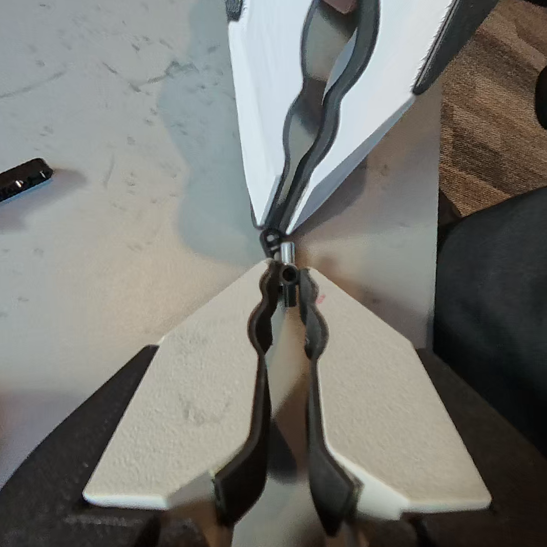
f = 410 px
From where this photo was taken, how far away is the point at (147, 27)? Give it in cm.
17.8 centimeters
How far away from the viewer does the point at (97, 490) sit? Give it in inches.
2.5 inches
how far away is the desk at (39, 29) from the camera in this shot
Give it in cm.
16.0 centimeters
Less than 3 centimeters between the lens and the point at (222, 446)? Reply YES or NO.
NO
